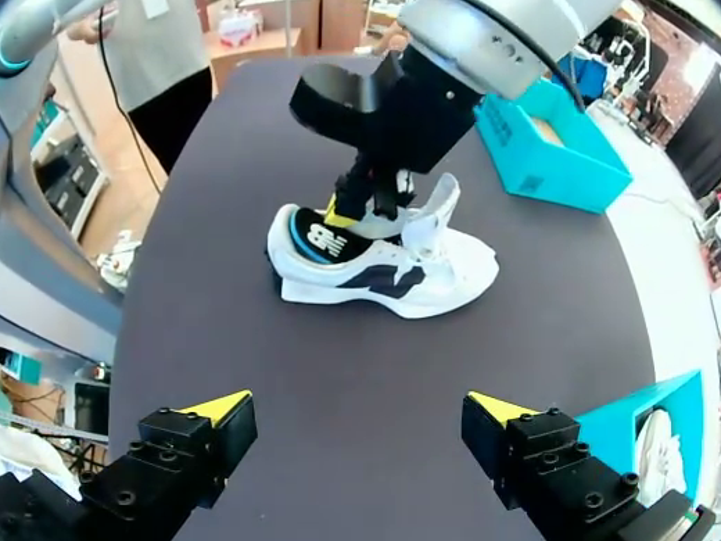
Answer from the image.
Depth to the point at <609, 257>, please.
It's roughly 45.9 cm from the lens.
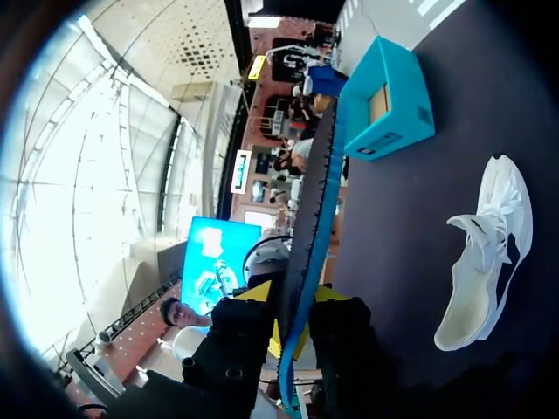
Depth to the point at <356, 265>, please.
It's roughly 67.9 cm from the lens.
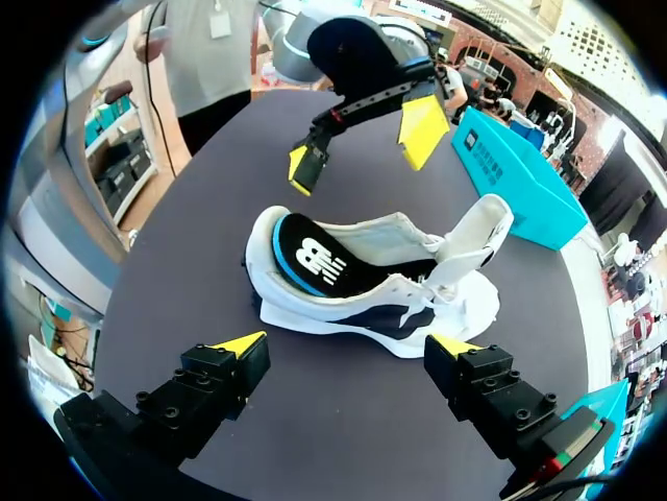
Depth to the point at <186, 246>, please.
It's roughly 24.7 cm from the lens.
